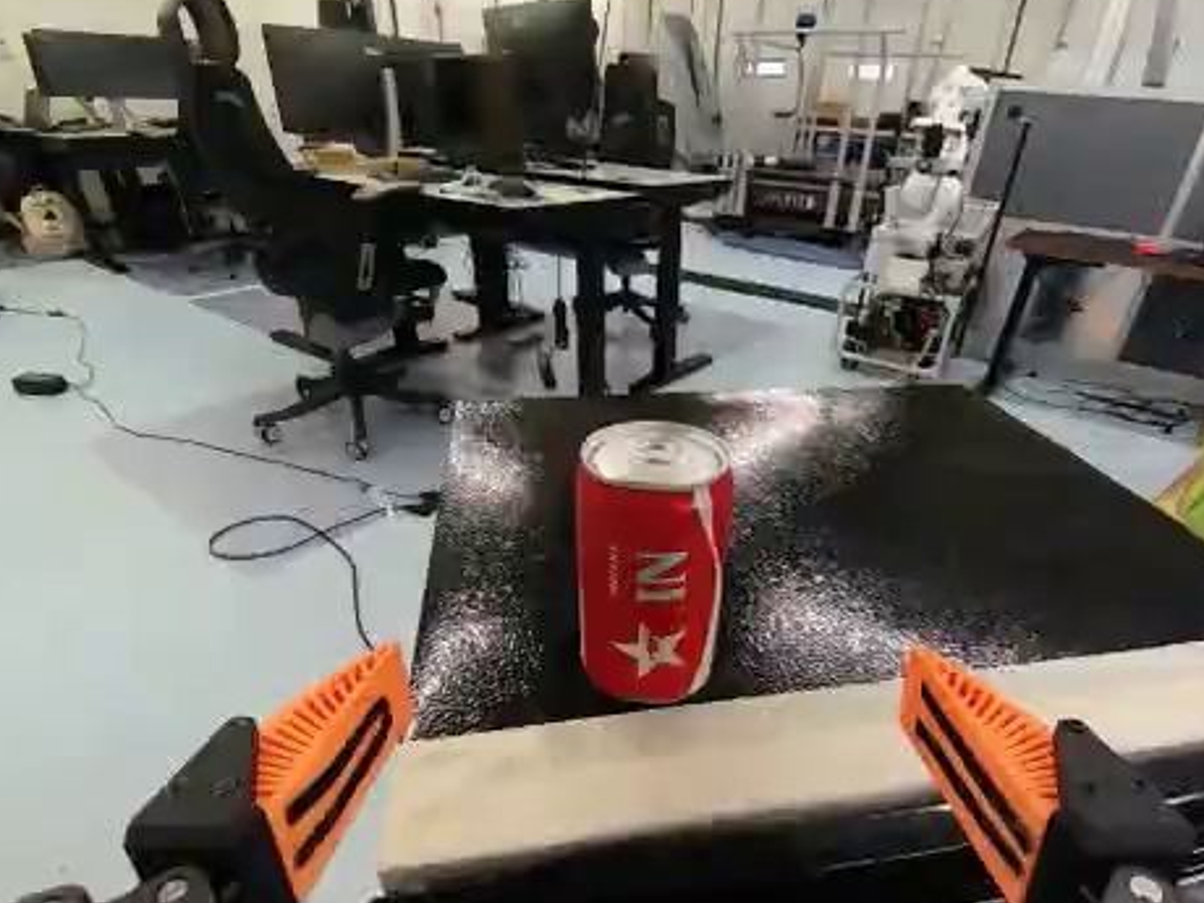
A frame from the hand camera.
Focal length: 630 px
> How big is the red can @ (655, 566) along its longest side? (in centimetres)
about 11.2 centimetres
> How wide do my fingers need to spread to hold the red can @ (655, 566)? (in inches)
about 2.1 inches
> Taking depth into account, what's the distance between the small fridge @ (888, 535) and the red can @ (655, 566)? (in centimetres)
about 21.5 centimetres
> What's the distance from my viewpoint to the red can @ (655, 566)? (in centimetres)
about 22.0 centimetres
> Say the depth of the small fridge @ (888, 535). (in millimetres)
about 380 millimetres
